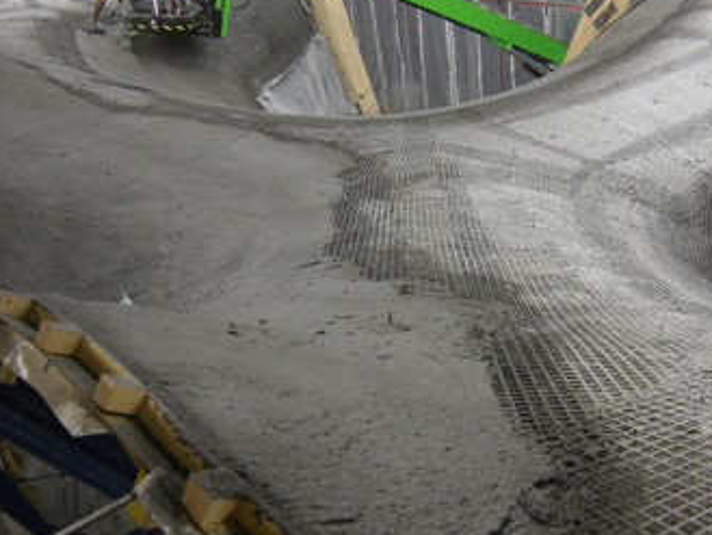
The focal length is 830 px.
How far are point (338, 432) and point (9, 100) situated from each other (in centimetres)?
370

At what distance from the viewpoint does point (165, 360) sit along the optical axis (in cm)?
225

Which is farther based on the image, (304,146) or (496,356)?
(304,146)

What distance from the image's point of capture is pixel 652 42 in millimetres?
6769

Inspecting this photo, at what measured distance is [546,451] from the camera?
199cm

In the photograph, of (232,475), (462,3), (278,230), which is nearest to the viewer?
(232,475)

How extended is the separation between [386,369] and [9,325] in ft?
3.13

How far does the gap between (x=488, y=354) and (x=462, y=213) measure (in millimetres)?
1476

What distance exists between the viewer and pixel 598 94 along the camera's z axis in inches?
230

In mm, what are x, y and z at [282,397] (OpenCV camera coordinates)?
(-173, 339, 2172)

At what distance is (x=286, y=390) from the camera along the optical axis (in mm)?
2222

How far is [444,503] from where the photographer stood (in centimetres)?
178

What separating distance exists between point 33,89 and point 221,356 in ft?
11.1

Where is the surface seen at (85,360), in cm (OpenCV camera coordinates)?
(-61, 23, 209)

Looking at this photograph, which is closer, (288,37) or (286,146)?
(286,146)

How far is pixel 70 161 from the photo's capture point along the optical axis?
170 inches

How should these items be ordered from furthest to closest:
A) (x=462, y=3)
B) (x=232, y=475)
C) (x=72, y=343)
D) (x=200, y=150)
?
(x=462, y=3), (x=200, y=150), (x=72, y=343), (x=232, y=475)

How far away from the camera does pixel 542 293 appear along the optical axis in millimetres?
3071

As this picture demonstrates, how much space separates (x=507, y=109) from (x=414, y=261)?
273 centimetres

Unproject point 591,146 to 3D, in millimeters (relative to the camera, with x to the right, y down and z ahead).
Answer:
(1493, -754, 5118)

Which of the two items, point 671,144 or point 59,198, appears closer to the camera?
point 59,198

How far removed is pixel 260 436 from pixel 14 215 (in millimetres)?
2259

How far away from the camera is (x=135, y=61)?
10.00 metres
